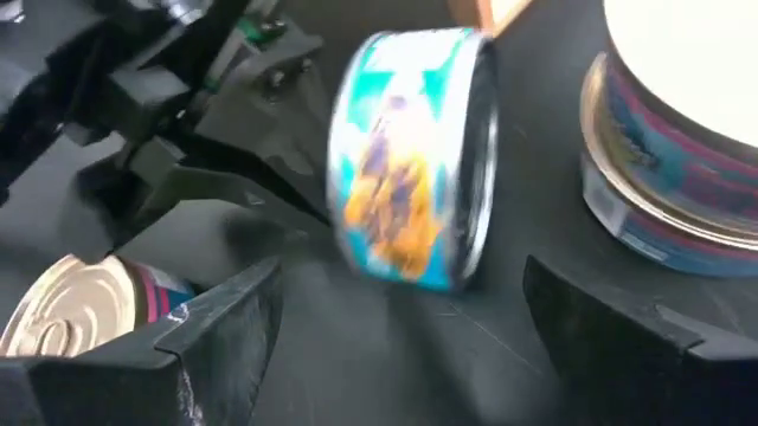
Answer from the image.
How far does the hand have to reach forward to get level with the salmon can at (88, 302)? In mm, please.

~51 mm

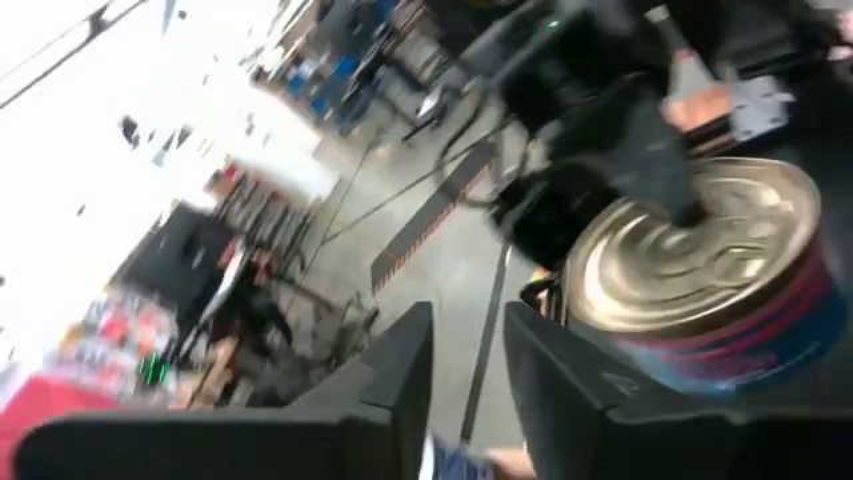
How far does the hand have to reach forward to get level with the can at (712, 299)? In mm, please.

~19 mm

